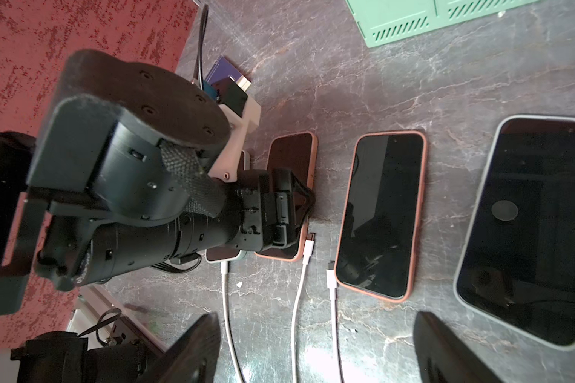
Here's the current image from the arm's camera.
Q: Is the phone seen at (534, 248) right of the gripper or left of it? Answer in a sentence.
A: To reach the phone seen at (534, 248), the hand has to go right.
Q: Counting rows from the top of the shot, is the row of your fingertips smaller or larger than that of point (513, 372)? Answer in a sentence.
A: The row number is smaller for the fingertips.
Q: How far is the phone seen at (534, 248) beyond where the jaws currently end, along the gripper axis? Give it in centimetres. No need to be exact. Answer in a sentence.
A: The approach-axis offset between the TCP and the phone seen at (534, 248) is 8 cm.
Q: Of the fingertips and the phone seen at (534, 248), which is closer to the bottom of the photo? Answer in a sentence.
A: The fingertips are nearer the bottom of the photo than the phone seen at (534, 248).
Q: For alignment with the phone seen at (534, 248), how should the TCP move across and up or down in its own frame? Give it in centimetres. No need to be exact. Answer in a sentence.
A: The alignment correction needed for the phone seen at (534, 248) in the gripper's frame is 16 cm right and 3 cm down.
